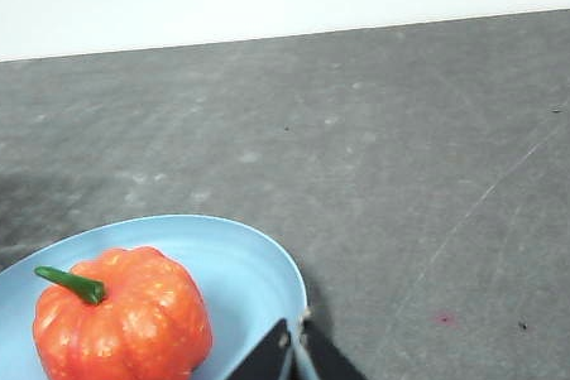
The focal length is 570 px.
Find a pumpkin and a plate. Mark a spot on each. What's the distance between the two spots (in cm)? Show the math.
Pumpkin: pixel (121, 328), depth ≈ 24.4 cm
Plate: pixel (247, 256), depth ≈ 34.1 cm
Gap across the image ≈ 5.2 cm
Depth gap = 34.1 − 24.4 = 9.7 cm
Distance = √(gap across the image² + depth gap²) = √(5.2² + 9.7²) = 11.0 cm
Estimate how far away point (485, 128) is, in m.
0.458
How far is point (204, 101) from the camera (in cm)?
60.0
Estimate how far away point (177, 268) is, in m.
0.272
